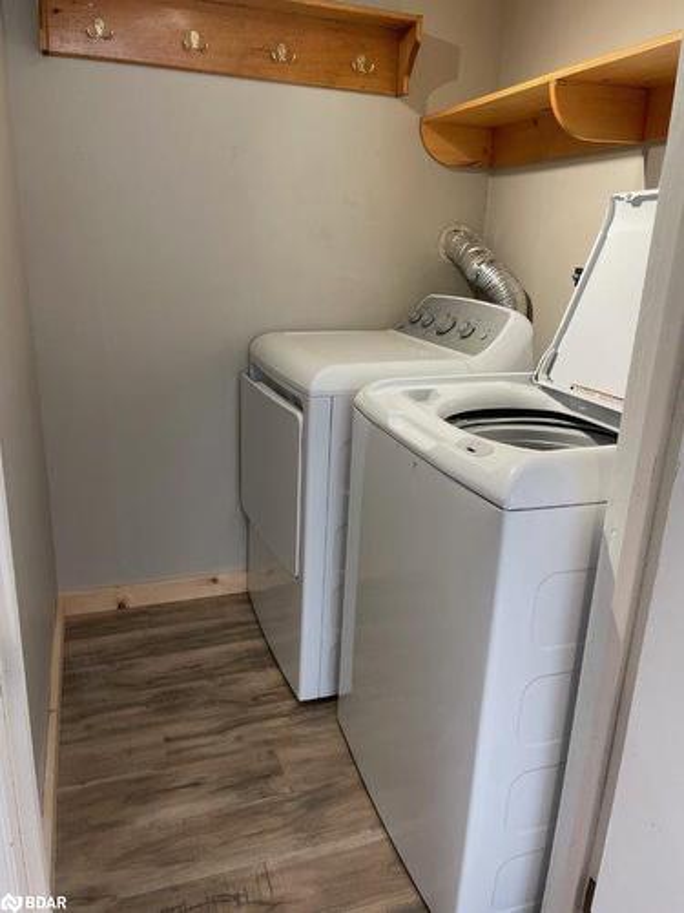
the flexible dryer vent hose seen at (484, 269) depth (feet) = 10
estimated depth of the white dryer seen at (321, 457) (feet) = 8
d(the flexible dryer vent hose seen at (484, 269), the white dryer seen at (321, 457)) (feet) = 3
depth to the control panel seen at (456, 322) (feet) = 9
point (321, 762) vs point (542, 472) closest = point (542, 472)
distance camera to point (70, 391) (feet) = 10
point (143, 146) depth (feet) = 9
